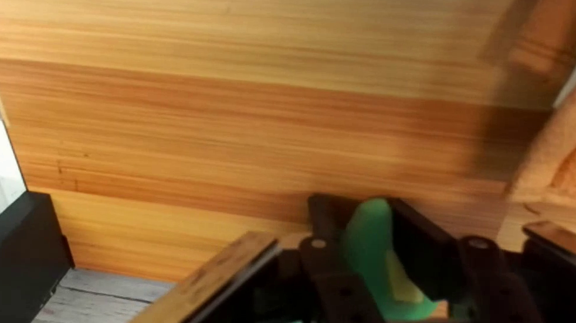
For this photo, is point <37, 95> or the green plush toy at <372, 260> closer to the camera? the green plush toy at <372, 260>
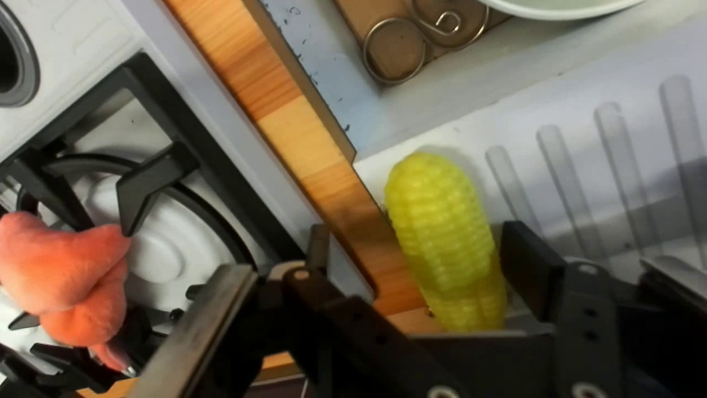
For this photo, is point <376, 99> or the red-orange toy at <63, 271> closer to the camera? the red-orange toy at <63, 271>
